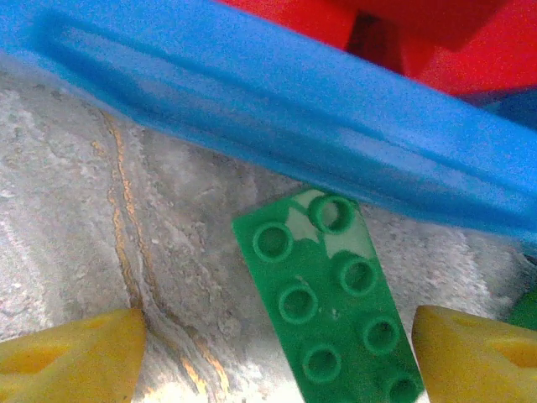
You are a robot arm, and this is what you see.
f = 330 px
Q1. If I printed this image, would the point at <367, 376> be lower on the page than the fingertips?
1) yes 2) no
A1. 1

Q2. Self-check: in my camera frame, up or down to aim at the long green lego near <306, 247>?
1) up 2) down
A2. 1

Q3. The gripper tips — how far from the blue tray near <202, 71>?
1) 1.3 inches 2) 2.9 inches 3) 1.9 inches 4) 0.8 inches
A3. 2

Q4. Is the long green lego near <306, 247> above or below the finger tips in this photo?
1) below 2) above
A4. 2

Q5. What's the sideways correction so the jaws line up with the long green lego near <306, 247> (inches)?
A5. right 0.3 inches

